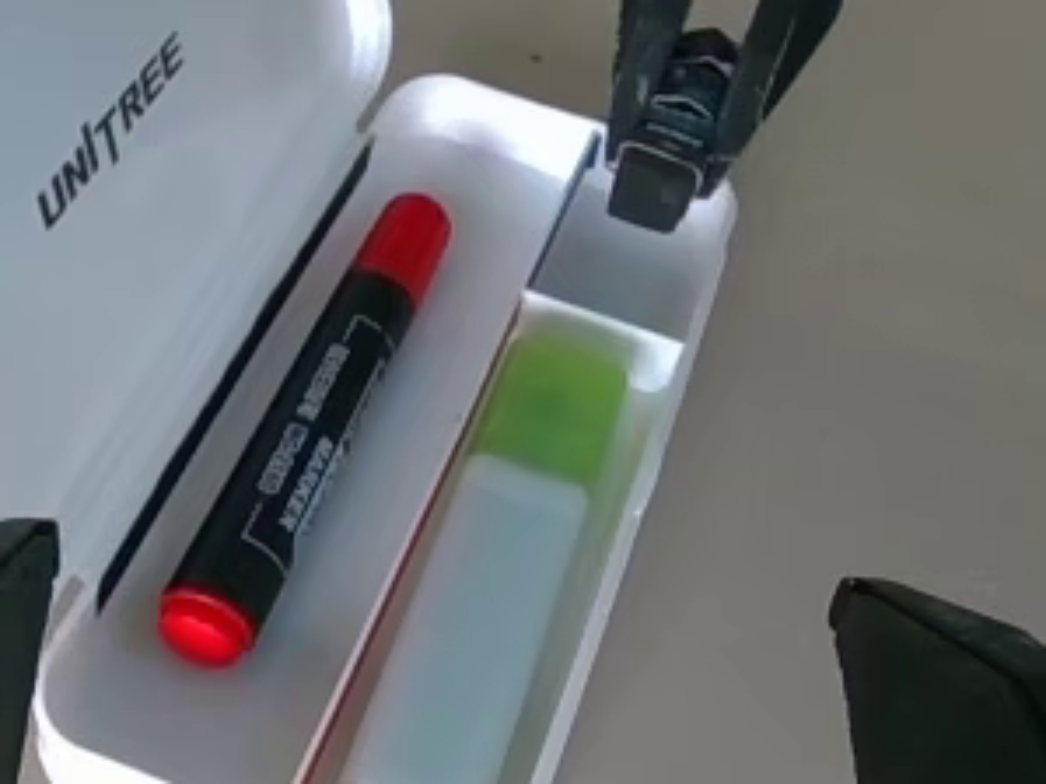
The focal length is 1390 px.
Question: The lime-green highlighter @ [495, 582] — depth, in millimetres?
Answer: 259 millimetres.

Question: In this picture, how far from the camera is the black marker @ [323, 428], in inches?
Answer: 10.5 inches.

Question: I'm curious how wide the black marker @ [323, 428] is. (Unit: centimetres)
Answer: 1.6 centimetres.

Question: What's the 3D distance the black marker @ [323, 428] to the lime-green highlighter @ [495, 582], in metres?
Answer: 0.044 metres.

